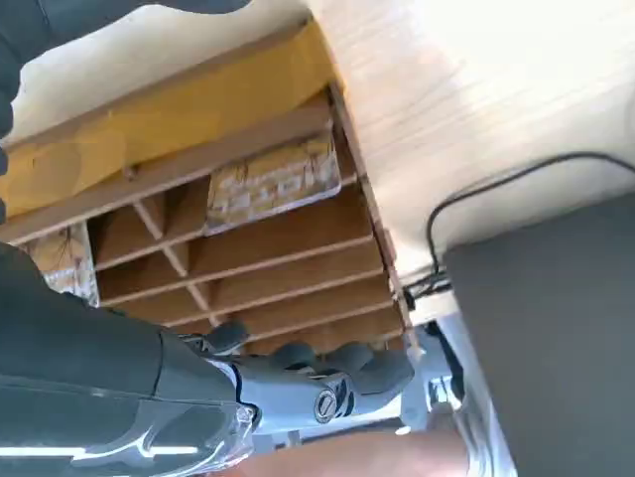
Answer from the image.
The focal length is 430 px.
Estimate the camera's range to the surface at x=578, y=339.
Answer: 320 millimeters
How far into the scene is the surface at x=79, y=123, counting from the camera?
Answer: 230 millimeters
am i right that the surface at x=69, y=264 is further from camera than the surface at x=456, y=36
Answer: no
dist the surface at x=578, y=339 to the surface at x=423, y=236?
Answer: 147 millimeters
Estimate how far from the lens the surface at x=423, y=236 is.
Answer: 405 millimeters
